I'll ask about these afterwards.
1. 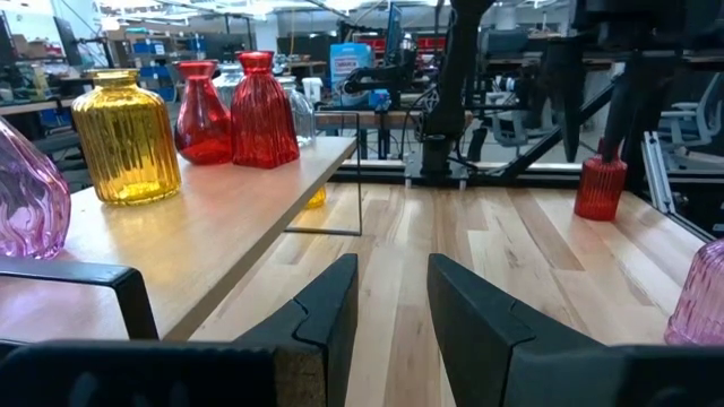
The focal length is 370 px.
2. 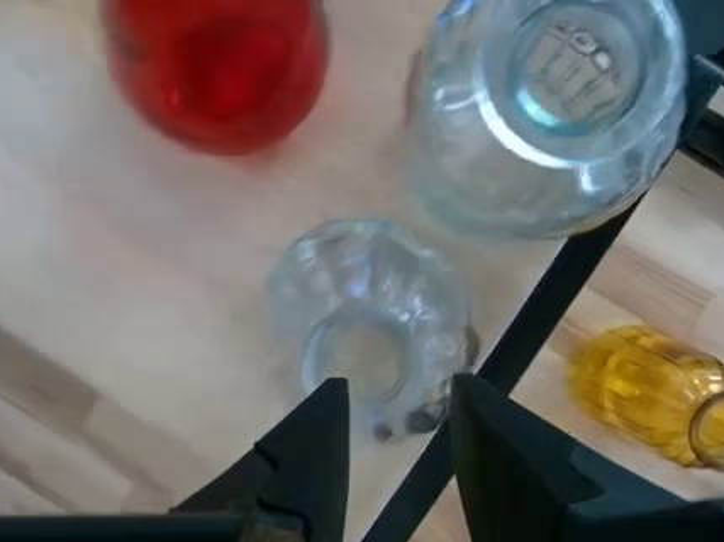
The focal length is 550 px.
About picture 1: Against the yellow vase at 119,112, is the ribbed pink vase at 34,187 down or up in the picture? down
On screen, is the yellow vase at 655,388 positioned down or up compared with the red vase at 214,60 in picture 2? down
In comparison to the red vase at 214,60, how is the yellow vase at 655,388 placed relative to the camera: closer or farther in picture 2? farther
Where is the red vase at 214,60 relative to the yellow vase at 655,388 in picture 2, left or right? left
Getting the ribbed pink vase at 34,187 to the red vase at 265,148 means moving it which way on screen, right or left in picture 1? right
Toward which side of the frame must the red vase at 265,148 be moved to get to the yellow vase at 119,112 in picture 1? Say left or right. left
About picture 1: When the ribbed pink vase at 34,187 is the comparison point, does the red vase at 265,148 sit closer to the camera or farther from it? farther
